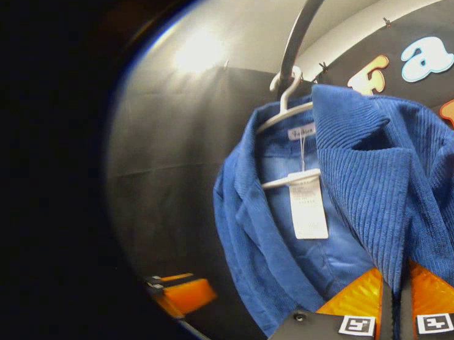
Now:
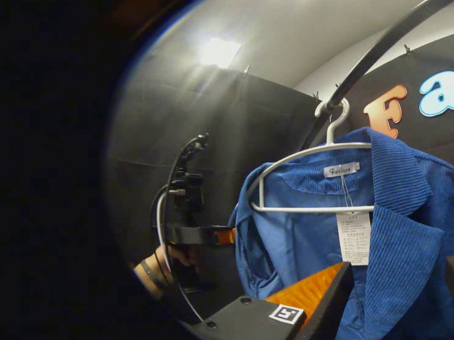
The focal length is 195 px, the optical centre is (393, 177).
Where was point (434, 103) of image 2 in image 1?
[416, 68]
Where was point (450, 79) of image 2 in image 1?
[431, 44]
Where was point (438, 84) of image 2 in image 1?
[419, 50]
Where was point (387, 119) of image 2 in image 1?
[370, 89]
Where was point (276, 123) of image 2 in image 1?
hidden
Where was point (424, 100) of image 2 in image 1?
[406, 67]
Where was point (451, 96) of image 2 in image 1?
[433, 60]
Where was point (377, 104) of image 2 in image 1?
[360, 77]
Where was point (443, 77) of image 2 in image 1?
[424, 43]
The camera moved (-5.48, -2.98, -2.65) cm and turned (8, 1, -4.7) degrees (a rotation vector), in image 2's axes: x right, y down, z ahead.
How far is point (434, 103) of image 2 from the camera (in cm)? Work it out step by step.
Match in image 1: (416, 68)
Lens distortion: too large to triangulate
Estimated depth ≈ 73.5 cm
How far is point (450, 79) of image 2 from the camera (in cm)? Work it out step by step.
Match in image 1: (431, 44)
Lens distortion: too large to triangulate
Estimated depth ≈ 69.7 cm
